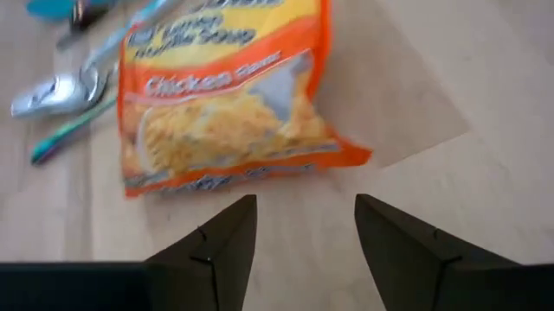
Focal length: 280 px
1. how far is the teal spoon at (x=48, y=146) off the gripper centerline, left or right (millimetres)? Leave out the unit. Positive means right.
-201
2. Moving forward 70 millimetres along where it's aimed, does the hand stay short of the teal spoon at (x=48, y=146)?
Yep
